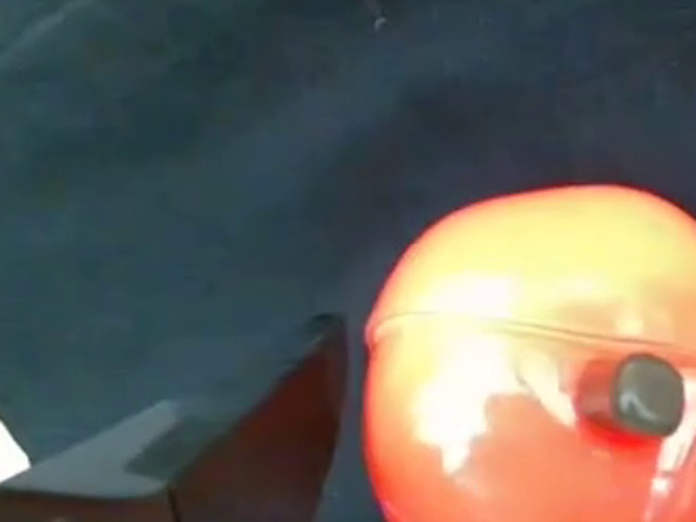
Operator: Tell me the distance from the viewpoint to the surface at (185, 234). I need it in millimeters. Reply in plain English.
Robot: About 119 mm from the camera.
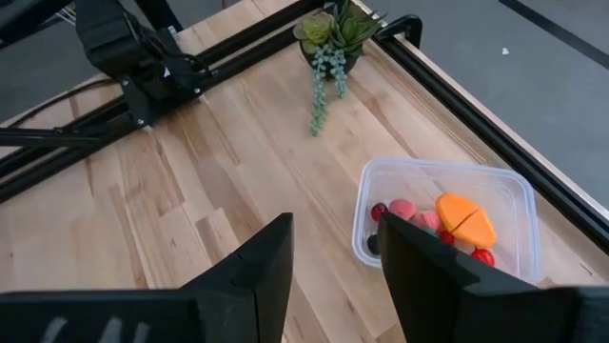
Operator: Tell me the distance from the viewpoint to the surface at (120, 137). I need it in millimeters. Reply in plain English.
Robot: About 531 mm from the camera.
